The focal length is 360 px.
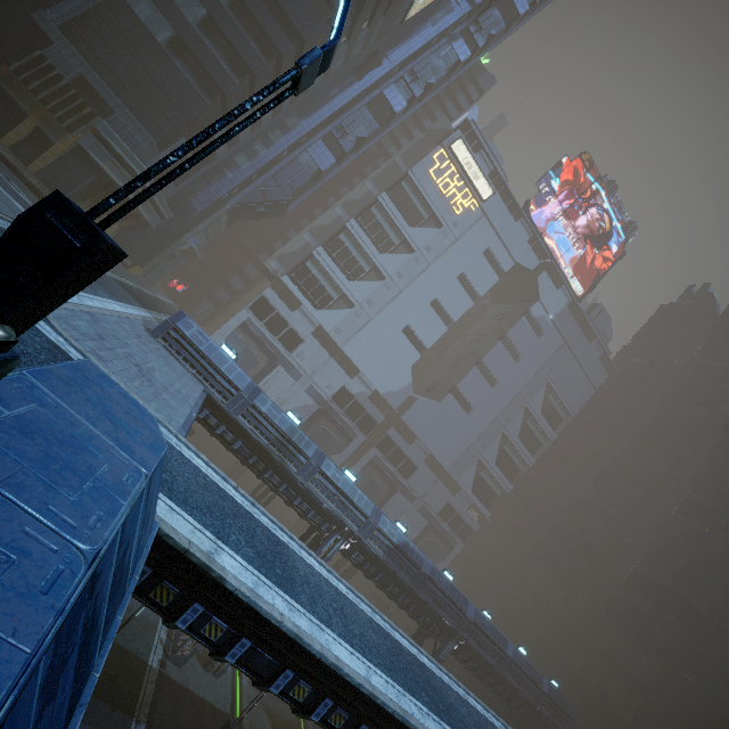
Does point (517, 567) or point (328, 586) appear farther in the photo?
point (517, 567)

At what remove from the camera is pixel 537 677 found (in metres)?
31.3

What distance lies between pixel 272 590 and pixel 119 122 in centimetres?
3117

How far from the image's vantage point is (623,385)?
6856cm

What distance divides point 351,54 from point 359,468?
4885 cm

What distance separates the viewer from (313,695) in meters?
8.41

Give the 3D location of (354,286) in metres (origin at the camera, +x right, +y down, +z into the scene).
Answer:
(-1.32, -10.60, 49.53)

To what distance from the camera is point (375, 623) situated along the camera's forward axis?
12188 mm

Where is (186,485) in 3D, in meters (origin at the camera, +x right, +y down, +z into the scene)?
(-4.21, 2.87, 8.62)

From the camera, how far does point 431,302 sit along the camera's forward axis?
177 feet

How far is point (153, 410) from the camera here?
10688mm

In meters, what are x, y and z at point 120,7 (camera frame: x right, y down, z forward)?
(-16.73, -24.45, 24.95)

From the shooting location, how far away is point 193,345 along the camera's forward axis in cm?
2022

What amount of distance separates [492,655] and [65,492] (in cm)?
3727

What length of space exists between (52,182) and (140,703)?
30.9 metres

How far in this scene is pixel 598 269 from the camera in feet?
208

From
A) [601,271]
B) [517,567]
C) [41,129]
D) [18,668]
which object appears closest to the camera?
[18,668]

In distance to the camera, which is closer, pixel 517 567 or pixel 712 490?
pixel 712 490

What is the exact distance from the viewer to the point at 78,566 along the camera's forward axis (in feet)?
5.69

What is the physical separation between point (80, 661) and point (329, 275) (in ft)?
160

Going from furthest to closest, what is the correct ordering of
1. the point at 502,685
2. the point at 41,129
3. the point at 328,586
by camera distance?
1. the point at 502,685
2. the point at 41,129
3. the point at 328,586

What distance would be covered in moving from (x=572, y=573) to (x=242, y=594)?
189 feet

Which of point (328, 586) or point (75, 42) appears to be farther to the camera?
point (75, 42)
